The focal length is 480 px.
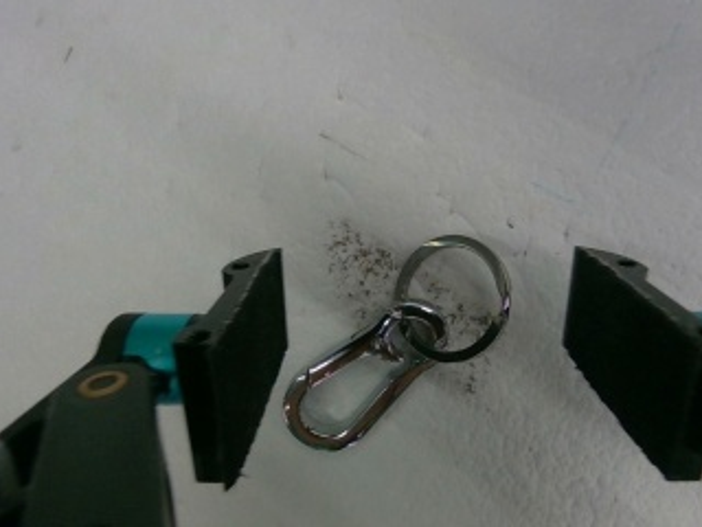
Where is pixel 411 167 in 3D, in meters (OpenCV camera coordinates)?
(0.016, -0.024, 0.121)

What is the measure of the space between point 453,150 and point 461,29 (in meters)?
0.03

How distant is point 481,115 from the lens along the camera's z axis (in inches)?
4.58

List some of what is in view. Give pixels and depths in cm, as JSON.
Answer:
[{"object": "metal key clip", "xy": [395, 339], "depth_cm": 12.1}]

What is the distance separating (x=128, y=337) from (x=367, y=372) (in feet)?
0.21

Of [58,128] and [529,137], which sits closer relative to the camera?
[529,137]

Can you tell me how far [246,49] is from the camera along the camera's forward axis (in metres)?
0.13

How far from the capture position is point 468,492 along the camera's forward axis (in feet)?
0.40

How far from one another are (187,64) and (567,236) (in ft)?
0.37

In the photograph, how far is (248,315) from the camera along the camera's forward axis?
81 millimetres

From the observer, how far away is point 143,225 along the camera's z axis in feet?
0.46

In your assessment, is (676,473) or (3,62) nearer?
(676,473)

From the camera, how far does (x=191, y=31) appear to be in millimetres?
135

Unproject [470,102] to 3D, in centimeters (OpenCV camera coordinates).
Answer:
(3.0, -4.0, 11.7)

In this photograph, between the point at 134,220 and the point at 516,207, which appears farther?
the point at 134,220

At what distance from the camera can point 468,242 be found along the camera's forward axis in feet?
0.39

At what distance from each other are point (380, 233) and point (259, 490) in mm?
80

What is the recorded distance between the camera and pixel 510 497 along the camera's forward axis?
0.12 m
